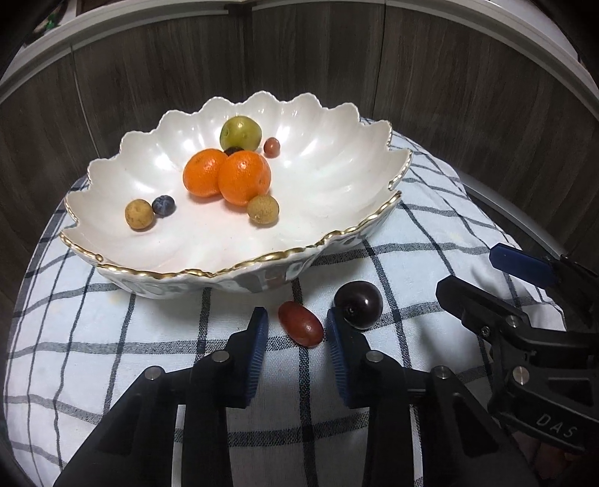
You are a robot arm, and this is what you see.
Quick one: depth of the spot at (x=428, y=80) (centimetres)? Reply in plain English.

Roughly 28.2 centimeters from the viewpoint.

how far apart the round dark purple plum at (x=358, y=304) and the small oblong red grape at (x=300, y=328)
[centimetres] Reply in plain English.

3.3 centimeters

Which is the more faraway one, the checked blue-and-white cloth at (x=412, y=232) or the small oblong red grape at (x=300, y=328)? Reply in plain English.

The checked blue-and-white cloth.

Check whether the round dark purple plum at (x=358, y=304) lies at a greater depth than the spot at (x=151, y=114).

no

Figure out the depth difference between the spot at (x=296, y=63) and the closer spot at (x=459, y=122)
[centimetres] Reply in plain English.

The spot at (x=296, y=63) is farther by 10.7 centimeters.

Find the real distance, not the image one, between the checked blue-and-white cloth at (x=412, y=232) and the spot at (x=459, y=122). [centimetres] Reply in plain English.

About 33.9 centimeters, straight-line.

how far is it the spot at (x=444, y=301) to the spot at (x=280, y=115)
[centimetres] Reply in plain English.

Best guess: 26.6 centimeters.

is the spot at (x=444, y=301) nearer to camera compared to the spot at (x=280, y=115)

yes

